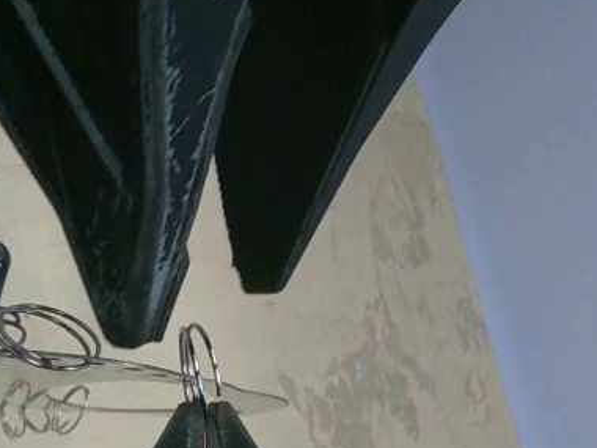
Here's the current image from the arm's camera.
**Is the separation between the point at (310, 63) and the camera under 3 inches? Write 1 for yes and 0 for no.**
0

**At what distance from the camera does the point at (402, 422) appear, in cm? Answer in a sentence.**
Relative to the camera, the point at (402, 422) sits at a depth of 58.9 centimeters.

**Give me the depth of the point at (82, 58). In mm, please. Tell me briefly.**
The depth of the point at (82, 58) is 109 millimeters.

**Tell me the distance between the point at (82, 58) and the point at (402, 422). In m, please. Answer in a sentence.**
The distance separating the point at (82, 58) and the point at (402, 422) is roughly 0.533 meters.

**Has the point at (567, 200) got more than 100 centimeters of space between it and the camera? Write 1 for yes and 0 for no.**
0

